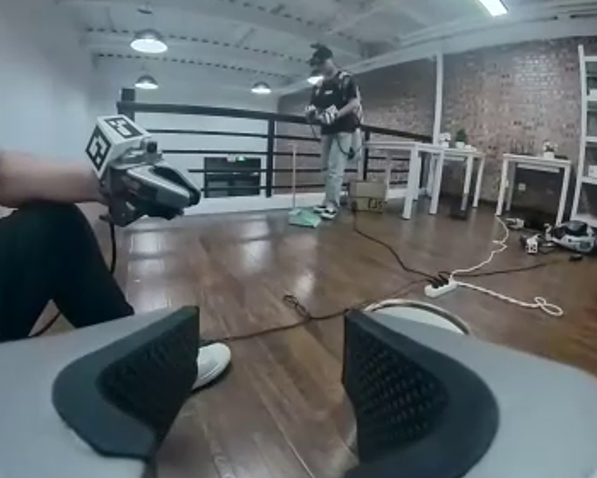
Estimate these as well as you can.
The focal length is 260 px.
less depth (pixel (512, 231) vs pixel (382, 166)) - Pixel (512, 231)
measured depth of pixel (417, 299) - 109 cm
depth to pixel (396, 58) - 363 cm
Euclidean distance pixel (417, 299) to pixel (406, 279) - 20 cm
pixel (217, 378) z-depth - 65 cm
